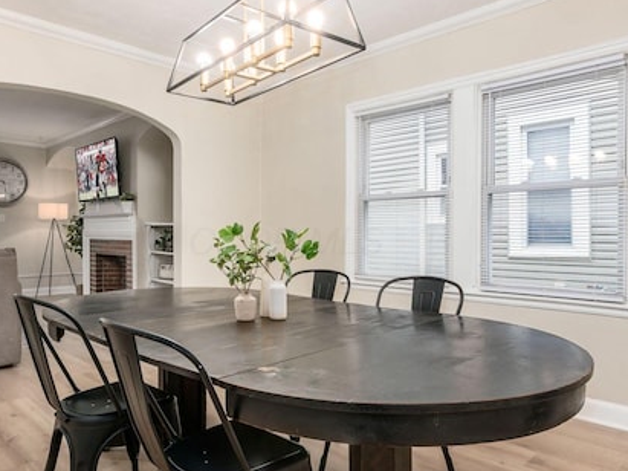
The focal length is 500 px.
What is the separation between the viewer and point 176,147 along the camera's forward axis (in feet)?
14.5

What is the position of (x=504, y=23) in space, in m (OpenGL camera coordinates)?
(1.22, 1.36, -3.33)

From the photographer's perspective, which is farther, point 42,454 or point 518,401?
point 42,454

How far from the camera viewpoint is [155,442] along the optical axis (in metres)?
1.25

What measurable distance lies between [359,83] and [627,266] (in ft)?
7.56

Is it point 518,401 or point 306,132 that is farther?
point 306,132

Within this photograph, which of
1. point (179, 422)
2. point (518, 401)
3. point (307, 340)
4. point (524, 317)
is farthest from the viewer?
point (524, 317)

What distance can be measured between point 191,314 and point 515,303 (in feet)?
6.96

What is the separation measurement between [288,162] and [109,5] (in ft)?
6.46

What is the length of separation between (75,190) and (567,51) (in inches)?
299

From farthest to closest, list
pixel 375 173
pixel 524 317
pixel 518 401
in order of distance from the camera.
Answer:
pixel 375 173 → pixel 524 317 → pixel 518 401

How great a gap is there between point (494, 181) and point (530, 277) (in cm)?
67

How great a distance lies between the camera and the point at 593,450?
2575 mm

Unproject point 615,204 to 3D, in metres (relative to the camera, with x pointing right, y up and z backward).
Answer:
(1.69, 0.18, -2.95)

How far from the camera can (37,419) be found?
9.01 ft

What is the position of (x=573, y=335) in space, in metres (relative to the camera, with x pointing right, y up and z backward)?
(1.51, -0.59, -3.03)

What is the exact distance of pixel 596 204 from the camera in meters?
3.01

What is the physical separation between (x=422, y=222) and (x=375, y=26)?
1455 millimetres

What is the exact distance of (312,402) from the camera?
1.10 m

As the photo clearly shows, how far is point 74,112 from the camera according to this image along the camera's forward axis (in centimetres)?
614

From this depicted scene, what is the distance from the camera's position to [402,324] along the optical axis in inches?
77.3

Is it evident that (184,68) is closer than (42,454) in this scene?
No

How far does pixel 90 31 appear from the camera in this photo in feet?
11.9
